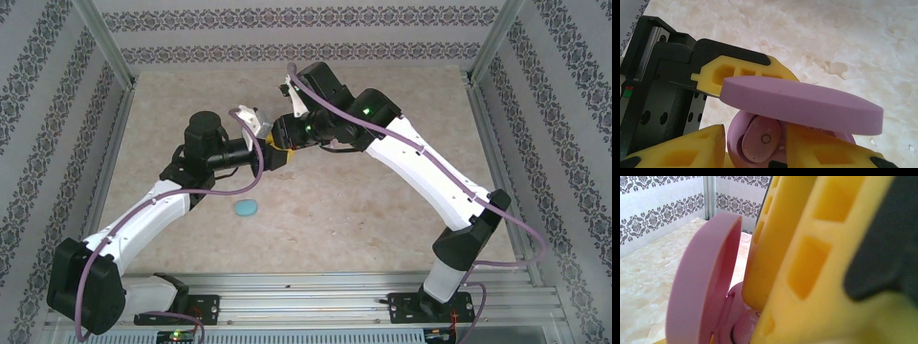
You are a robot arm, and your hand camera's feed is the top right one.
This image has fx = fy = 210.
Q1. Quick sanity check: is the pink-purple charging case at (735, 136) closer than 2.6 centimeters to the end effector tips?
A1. yes

